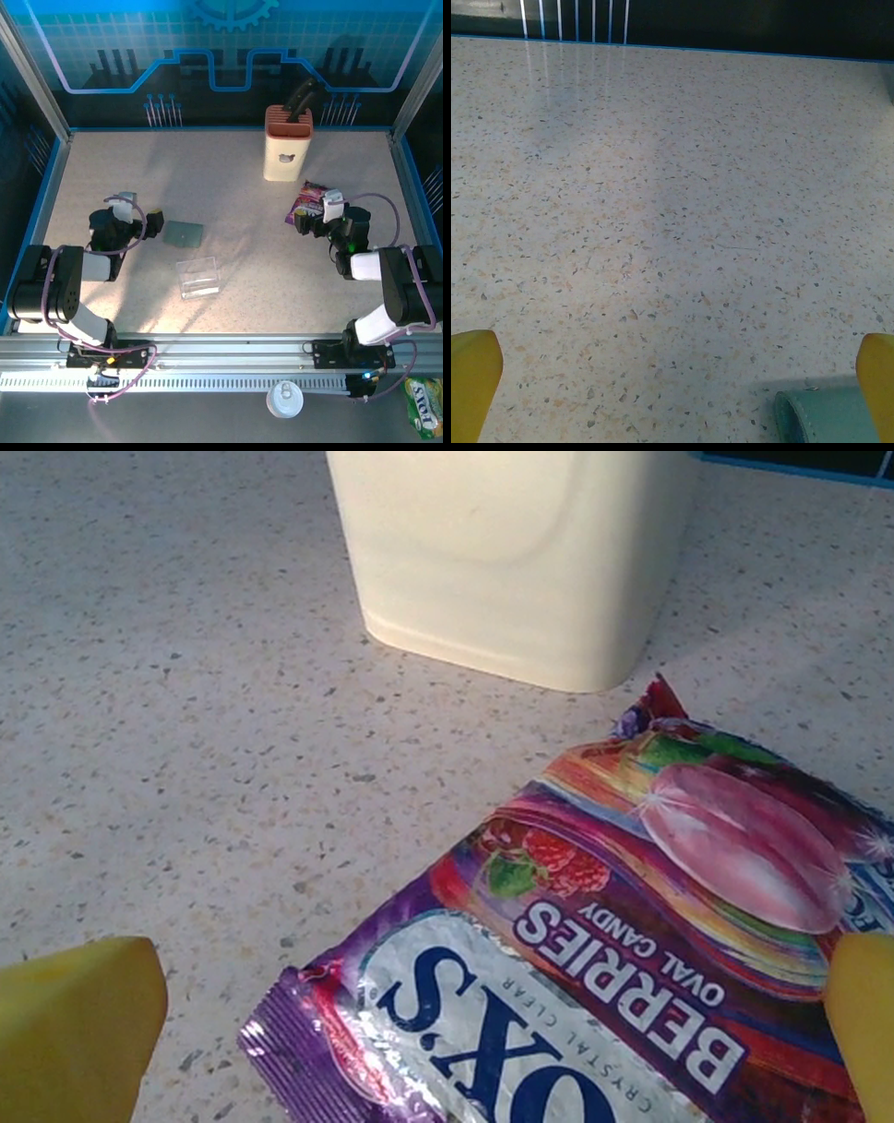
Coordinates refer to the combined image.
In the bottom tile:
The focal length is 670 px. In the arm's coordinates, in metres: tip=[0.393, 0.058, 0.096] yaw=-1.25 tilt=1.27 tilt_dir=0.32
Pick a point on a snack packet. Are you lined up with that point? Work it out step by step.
Snack packet: pixel (651, 955)
Where the gripper would land if lowered straight down: (491, 1104)
Error right in the image ≈ 0.035 m
Error up in the image ≈ 0.026 m
Image right, in the arm's axes = (cos(yaw), sin(yaw)) = (cos(-1.25), sin(-1.25)) = (0.315, -0.949)
Image up, in the arm's axes = (-sin(yaw), cos(yaw)) = (0.949, 0.315)
Move = error right × image right + error up × image up = 0.035 × (0.315, -0.949) + 0.026 × (0.949, 0.315) = (0.036, -0.025) m
Target = tip + move = (0.393, 0.058) + (0.036, -0.025) = (0.429, 0.033) m
Distance to move = √(0.036² + (-0.025)²) = 0.044 m
Lined up (within 0.02 m)? 0.044 ≥ 0.02, so no
